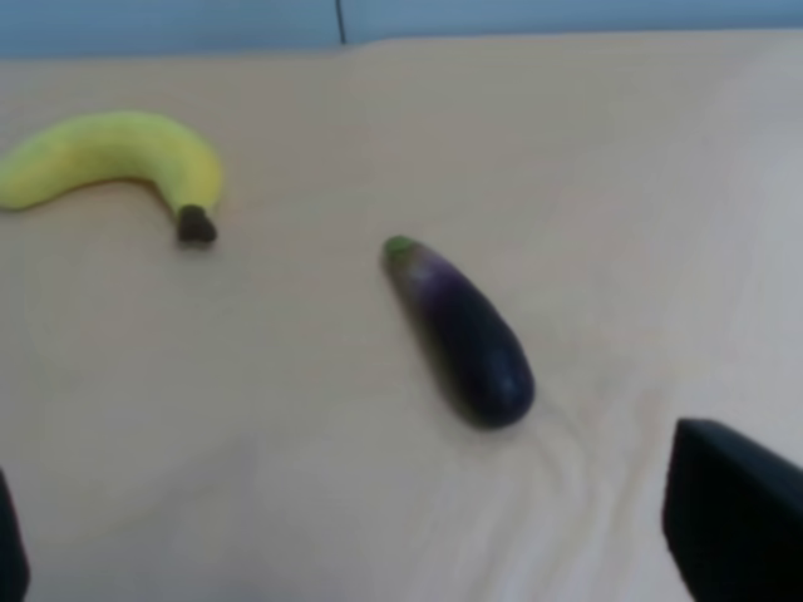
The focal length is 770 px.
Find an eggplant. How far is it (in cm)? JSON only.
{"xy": [463, 331], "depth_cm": 45.4}
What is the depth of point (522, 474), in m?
0.429
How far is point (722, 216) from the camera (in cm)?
54.6
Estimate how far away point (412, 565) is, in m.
0.399
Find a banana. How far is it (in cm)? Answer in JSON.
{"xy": [114, 156], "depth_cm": 58.4}
